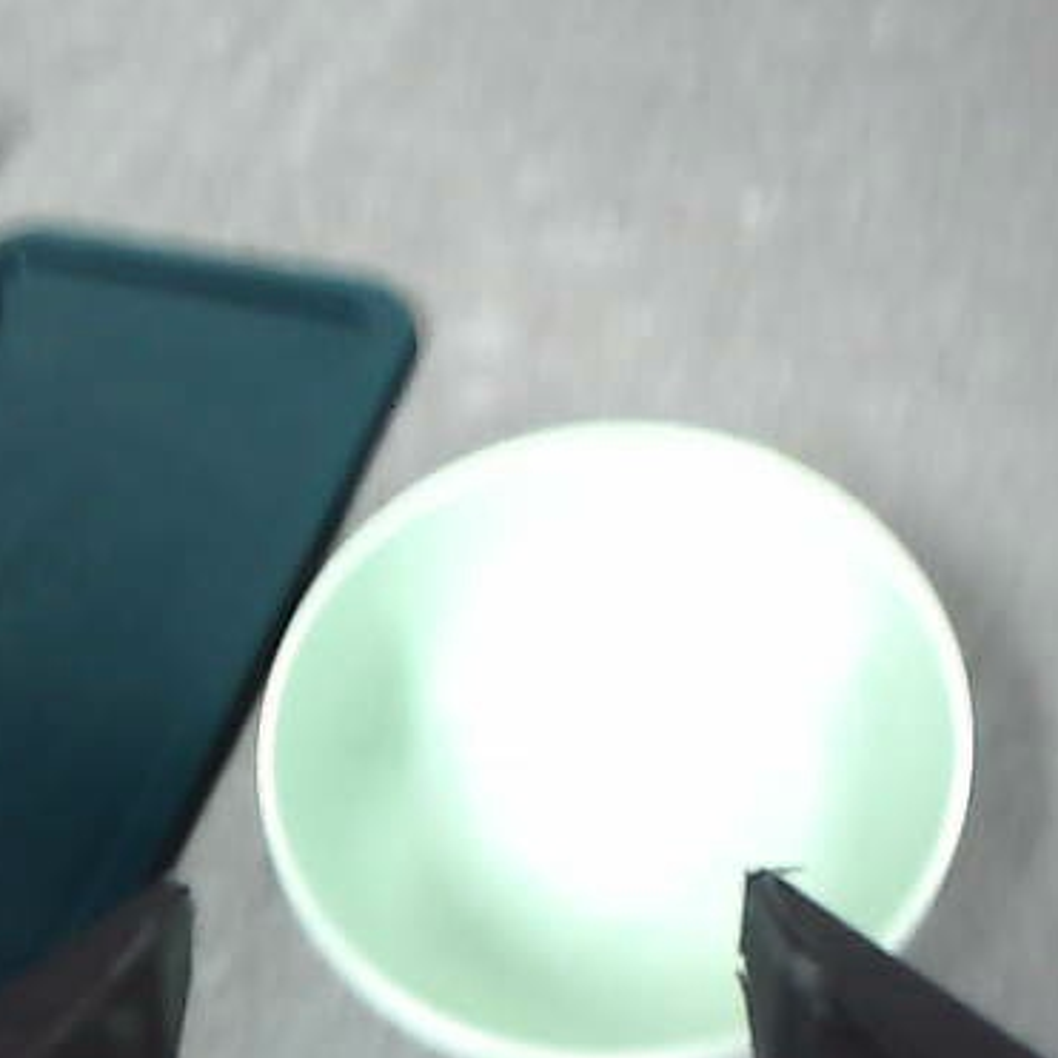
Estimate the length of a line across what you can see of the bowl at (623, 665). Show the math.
Actual span: about 14.6 cm
Edges: (325, 956), (897, 540)
Span in the image = sqrt((897 - 325)^2 + (956 - 540)^2) = 707 px
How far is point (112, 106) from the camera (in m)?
0.462
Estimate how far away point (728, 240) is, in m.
0.377
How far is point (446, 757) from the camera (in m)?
0.313
